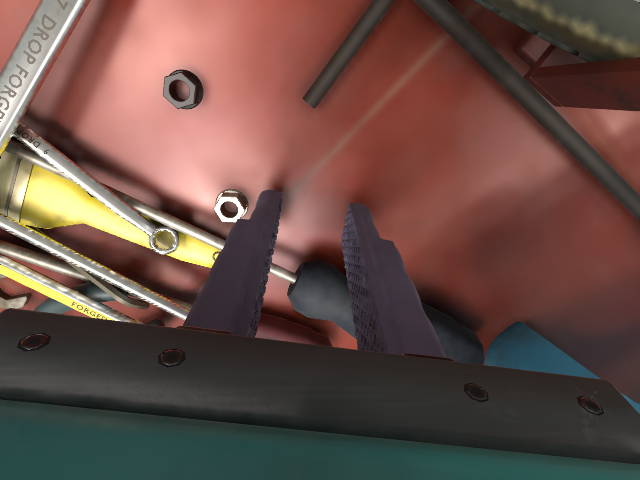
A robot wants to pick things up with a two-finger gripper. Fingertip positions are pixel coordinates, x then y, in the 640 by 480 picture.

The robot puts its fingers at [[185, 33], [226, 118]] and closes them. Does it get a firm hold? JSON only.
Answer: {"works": false, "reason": "slips"}

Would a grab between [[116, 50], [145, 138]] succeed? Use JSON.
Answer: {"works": false, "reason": "misses"}

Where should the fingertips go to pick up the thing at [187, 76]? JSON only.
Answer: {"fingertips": [[172, 45], [197, 129]]}

